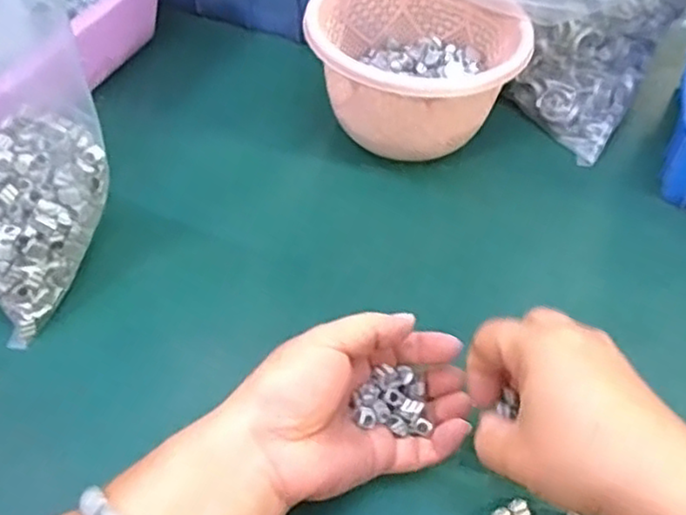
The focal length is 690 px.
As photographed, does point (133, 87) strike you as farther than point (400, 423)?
Yes

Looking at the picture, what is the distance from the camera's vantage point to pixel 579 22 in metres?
0.49

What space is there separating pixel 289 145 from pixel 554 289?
0.22 m

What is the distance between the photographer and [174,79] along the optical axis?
555mm

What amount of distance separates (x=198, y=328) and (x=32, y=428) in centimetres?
10.3

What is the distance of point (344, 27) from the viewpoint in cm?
51.0

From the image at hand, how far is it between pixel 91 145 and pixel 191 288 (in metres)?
0.10

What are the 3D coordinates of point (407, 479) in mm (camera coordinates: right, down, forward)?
(34, 116, 356)

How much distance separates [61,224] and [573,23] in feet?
1.20

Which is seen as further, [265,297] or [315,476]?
[265,297]

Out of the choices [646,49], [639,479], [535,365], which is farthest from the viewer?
[646,49]

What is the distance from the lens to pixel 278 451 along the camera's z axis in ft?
0.96

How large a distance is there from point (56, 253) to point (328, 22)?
0.787 ft

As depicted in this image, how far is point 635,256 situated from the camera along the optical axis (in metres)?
0.45

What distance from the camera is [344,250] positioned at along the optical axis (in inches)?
17.71

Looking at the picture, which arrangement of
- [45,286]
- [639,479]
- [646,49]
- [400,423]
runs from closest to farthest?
[639,479]
[400,423]
[45,286]
[646,49]

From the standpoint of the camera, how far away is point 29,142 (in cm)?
39.6

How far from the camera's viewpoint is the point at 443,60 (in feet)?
1.65

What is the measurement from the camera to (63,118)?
41.0 cm

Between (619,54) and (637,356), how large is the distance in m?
0.24

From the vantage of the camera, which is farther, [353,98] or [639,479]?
[353,98]

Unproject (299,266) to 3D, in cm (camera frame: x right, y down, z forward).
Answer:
(-2.7, 0.6, 44.0)

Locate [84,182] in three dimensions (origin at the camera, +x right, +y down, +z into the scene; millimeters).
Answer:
(-149, -43, 400)
